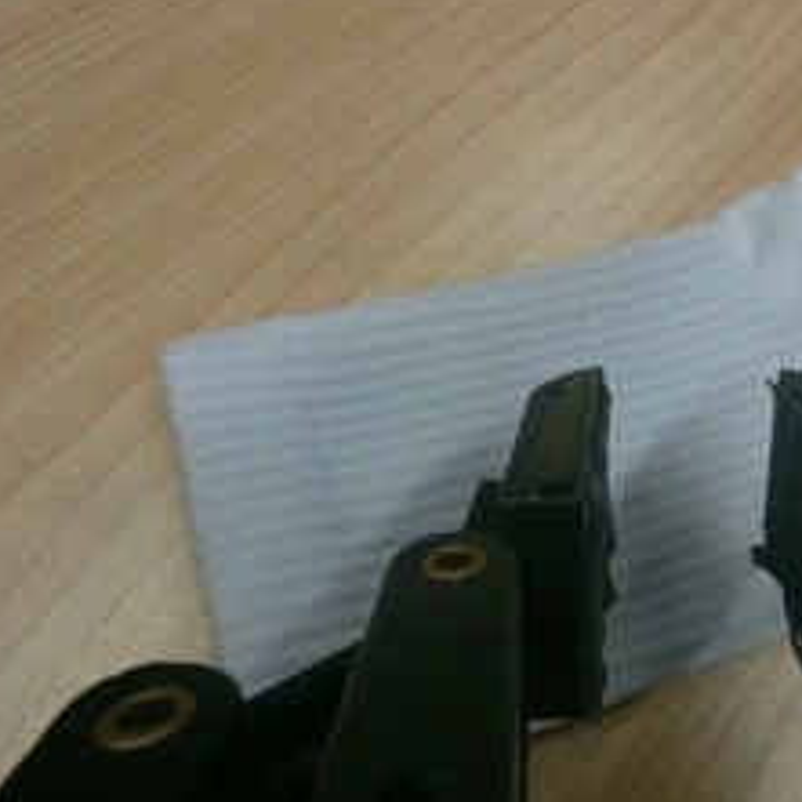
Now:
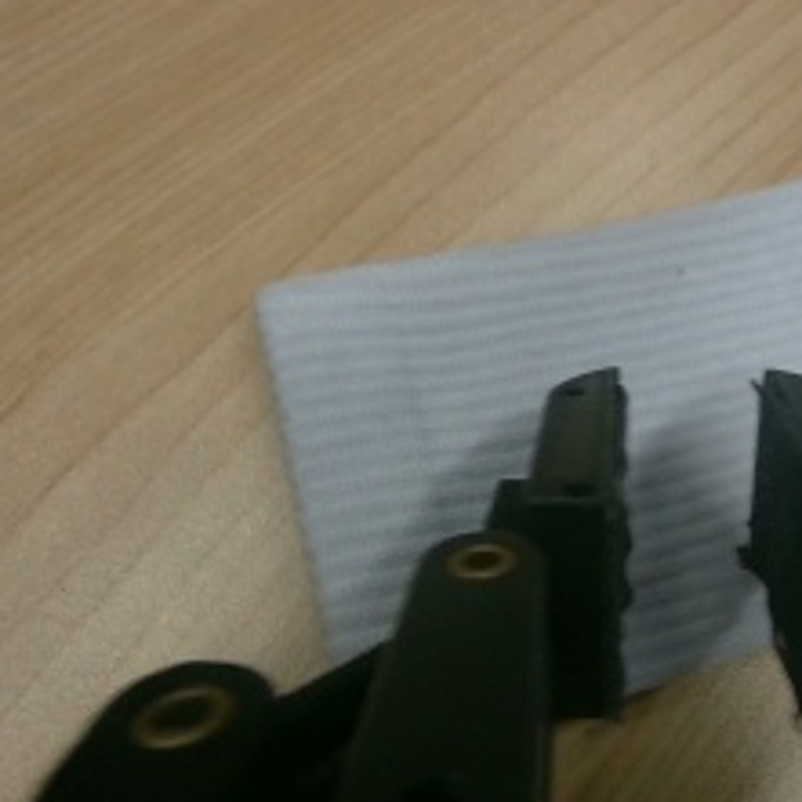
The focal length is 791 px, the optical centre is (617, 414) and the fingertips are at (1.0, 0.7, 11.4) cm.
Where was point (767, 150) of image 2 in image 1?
[669, 195]
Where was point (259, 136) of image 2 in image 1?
[168, 192]
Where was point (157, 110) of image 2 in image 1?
[67, 169]
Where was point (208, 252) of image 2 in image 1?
[116, 308]
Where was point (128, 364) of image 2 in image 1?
[34, 423]
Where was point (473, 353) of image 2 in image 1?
[376, 403]
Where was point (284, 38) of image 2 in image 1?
[196, 94]
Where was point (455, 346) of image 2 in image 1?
[358, 397]
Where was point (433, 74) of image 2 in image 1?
[344, 126]
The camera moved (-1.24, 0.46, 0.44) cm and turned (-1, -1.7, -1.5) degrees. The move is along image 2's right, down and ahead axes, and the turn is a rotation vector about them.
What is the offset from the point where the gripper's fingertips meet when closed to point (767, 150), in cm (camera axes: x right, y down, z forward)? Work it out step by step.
Match in image 1: (669, 195)
Lens distortion: small
Without the rotation = (669, 195) rotated by (1, 1.7, 1.5) degrees = (699, 181)
Shift in x = 699 - 767 = -68 px
Pixels from centre = 699 - 617 = 82 px
Depth = (focal length · move right - pixels from centre · move ahead) / shift = (791 · (-1.24) - 82 · 0.44) / (-68) = (-980.84 - 36.08) / (-68) = -1016.92 / (-68) = 15.0 cm
Right of the camera = (x - centre x) · depth / focal length = (767 - 617) · 15.0 / 791 = 2.8 cm
Down from the camera = (y - centre y) · depth / focal length = (150 - 414) · 15.0 / 791 = -5.0 cm
Offset = (right, down, depth) - fingertips = (2.8, -5.0, 15.0) - (1.0, 0.7, 11.4) = (1.8, -5.7, 3.6) cm
Between the fingers? no
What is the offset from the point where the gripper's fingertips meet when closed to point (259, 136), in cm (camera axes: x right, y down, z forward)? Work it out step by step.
Match in image 1: (168, 192)
Lens distortion: small
Without the rotation = (168, 192) rotated by (1, 1.7, 1.5) degrees = (202, 169)
Shift in x = 202 - 259 = -57 px
Pixels from centre = 202 - 617 = -415 px
Depth = (focal length · move right - pixels from centre · move ahead) / shift = (791 · (-1.24) - (-415) · 0.44) / (-57) = (-980.84 - (-182.6)) / (-57) = -798.24 / (-57) = 14.0 cm
Right of the camera = (x - centre x) · depth / focal length = (259 - 617) · 14.0 / 791 = -6.3 cm
Down from the camera = (y - centre y) · depth / focal length = (136 - 414) · 14.0 / 791 = -4.9 cm
Offset = (right, down, depth) - fingertips = (-6.3, -4.9, 14.0) - (1.0, 0.7, 11.4) = (-7.3, -5.6, 2.6) cm
Between the fingers? no
